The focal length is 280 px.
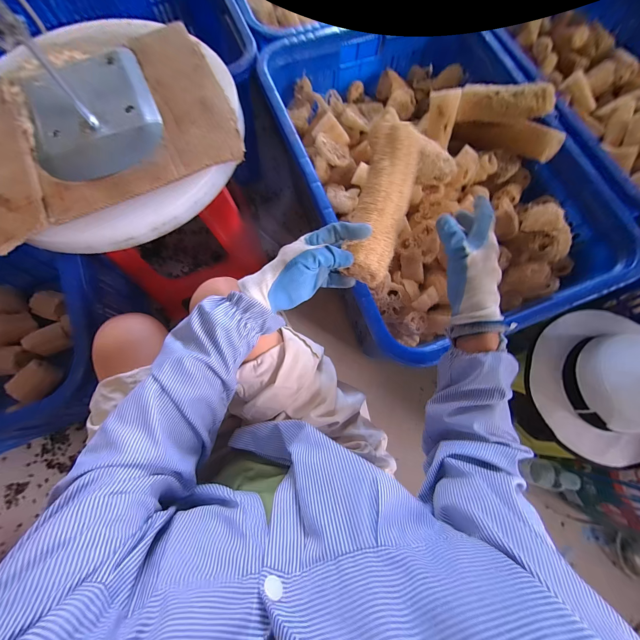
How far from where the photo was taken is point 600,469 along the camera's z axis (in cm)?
65.5

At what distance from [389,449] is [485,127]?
2.881ft

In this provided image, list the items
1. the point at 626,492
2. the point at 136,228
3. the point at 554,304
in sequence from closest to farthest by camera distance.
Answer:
the point at 136,228, the point at 554,304, the point at 626,492

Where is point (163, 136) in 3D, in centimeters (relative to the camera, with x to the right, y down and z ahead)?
(-25.0, -29.3, 44.4)

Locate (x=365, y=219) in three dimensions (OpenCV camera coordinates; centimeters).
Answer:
(6.1, -13.4, 37.2)

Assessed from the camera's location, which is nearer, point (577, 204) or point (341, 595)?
point (341, 595)

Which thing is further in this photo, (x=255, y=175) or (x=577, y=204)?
(x=255, y=175)

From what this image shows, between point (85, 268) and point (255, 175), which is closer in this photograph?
point (85, 268)

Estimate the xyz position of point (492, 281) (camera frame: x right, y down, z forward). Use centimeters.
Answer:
(22.1, -5.0, 35.6)

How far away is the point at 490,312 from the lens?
0.34 metres

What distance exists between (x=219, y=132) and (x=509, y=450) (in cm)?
60.3

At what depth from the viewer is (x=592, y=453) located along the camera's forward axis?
55.0 cm

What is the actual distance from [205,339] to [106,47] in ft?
1.94

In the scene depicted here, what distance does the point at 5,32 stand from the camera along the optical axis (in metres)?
0.30

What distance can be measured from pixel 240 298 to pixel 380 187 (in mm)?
235

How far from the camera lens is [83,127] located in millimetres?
434

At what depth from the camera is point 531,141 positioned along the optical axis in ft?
2.01

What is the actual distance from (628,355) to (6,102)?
1184mm

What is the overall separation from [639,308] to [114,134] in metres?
1.18

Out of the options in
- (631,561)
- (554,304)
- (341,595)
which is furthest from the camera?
(631,561)

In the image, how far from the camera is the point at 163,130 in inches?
17.56

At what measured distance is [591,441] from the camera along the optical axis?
0.56 m

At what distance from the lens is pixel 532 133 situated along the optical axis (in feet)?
1.99
